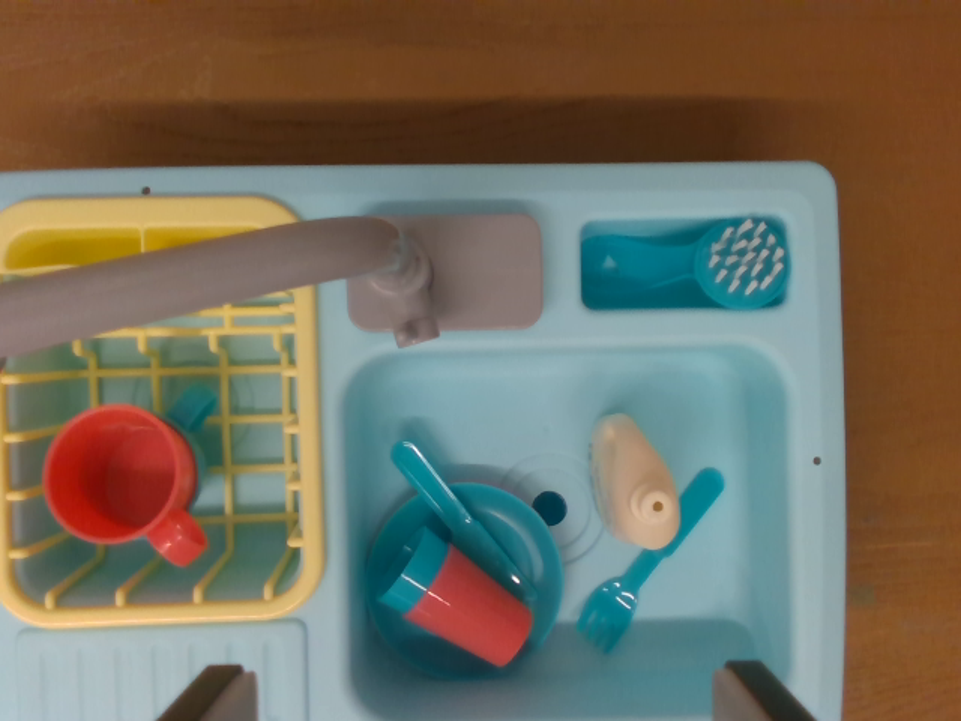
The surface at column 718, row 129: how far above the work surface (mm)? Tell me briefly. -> It's 0 millimetres up.
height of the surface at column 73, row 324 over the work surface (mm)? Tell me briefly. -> Its height is 287 millimetres.
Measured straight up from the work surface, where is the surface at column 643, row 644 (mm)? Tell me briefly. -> It's 52 millimetres up.
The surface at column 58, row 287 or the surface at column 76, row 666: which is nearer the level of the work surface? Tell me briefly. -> The surface at column 76, row 666 is lower.
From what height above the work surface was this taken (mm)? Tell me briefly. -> It's 506 millimetres up.
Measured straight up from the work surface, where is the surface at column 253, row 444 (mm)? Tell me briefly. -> Its height is 45 millimetres.
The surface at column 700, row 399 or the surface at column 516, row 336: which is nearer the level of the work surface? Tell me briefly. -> The surface at column 700, row 399 is lower.
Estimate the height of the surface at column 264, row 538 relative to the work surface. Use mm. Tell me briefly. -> Its height is 51 millimetres.
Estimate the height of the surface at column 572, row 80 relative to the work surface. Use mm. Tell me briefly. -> It's 0 millimetres up.
